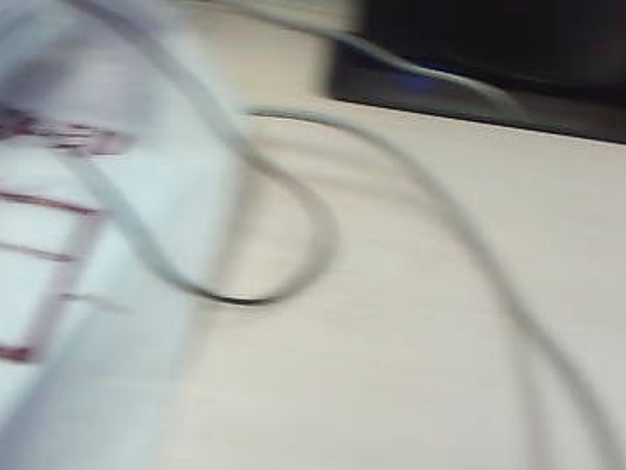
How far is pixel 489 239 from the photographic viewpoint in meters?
0.438

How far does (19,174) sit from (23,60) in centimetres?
8.6

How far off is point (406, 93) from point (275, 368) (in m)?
0.288

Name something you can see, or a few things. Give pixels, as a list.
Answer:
- cord [559,355]

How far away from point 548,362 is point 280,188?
0.181 metres

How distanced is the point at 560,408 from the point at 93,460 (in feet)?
0.647

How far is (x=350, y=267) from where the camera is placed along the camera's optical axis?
40.6 cm

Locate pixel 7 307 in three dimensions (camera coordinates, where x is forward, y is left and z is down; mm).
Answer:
(323, 124, 30)

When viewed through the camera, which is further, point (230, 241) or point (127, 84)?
point (127, 84)

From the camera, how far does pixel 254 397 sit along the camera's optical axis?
12.97 inches

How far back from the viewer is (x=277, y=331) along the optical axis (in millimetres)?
363

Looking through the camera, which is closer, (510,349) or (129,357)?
(129,357)

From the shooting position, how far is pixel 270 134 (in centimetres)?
50.6

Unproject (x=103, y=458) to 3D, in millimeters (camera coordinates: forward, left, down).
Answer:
(293, 78, 84)

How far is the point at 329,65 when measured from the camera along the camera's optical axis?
59.3 centimetres

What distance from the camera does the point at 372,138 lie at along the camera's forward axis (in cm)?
51.4

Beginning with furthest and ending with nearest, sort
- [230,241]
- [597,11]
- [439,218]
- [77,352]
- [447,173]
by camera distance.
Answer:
[597,11]
[447,173]
[439,218]
[230,241]
[77,352]

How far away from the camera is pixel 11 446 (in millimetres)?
282
